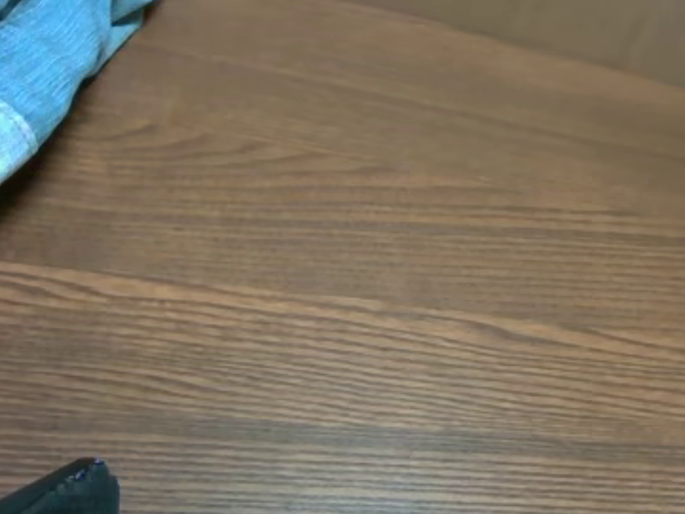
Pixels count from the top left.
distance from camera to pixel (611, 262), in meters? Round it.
0.38 meters from the camera.

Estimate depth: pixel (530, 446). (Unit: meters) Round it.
It's 0.27 meters away.

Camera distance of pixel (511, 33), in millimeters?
Somewhere near 606 millimeters.

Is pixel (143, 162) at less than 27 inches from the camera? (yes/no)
Yes

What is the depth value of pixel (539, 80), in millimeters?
Close to 557 millimeters.

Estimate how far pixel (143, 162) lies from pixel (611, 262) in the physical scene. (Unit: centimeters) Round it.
About 29 centimeters apart.

